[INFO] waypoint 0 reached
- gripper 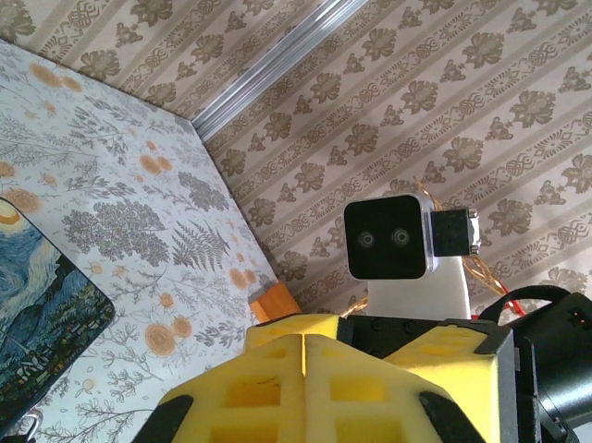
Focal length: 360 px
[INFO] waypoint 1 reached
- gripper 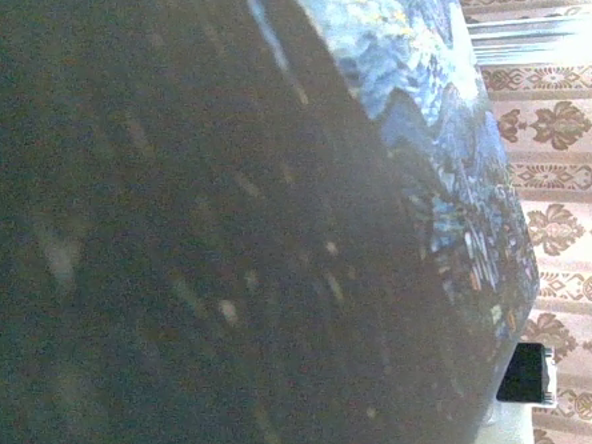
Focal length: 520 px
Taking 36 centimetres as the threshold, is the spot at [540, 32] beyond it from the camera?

yes

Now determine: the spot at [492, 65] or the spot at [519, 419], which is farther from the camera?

spot at [492, 65]

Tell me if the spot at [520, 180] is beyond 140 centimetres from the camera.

no

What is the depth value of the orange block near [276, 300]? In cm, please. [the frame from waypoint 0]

64.1

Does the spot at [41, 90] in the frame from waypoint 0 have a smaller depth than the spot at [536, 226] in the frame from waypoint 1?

yes

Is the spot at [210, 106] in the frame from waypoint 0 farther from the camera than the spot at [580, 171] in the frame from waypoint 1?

yes

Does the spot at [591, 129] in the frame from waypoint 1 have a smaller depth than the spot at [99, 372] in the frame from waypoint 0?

no

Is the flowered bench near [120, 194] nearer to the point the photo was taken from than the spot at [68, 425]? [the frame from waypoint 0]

no

